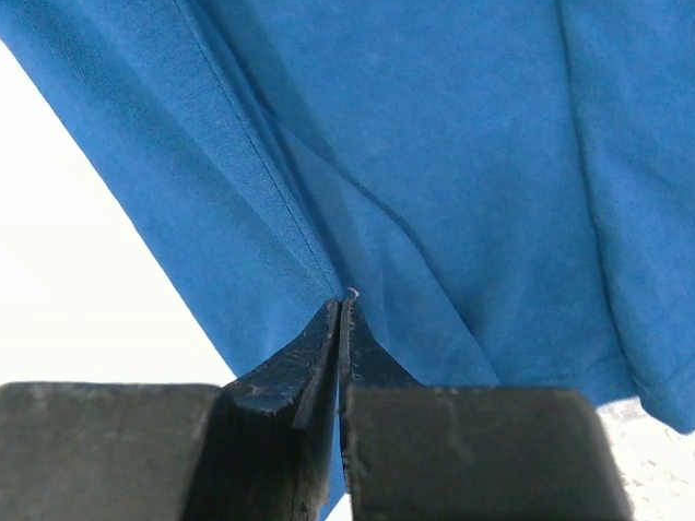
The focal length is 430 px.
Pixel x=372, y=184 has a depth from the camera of 155mm.
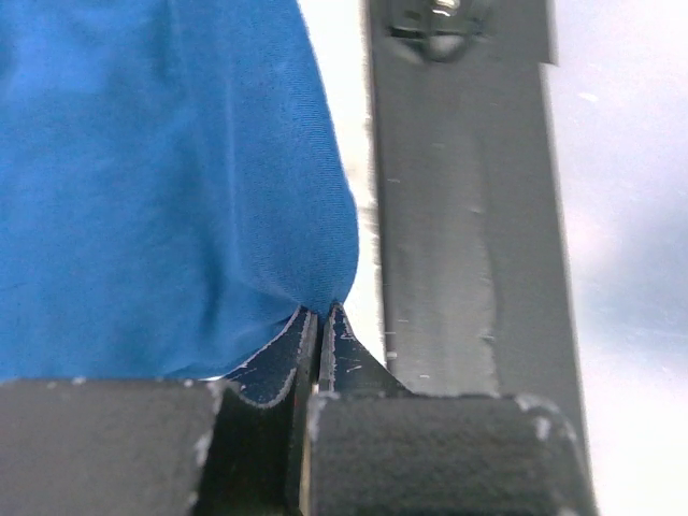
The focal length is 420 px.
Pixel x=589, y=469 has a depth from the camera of 253mm.
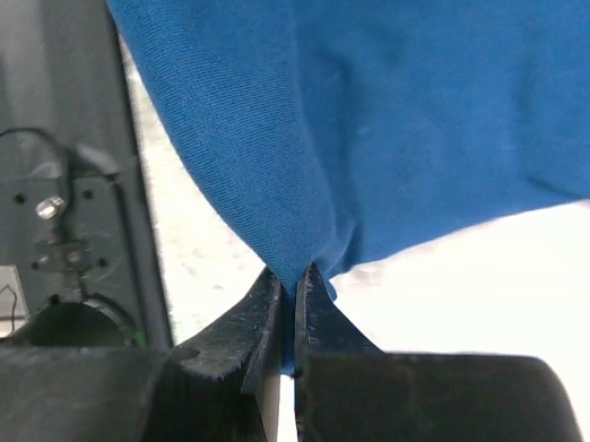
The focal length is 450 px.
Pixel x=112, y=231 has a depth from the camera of 252mm.
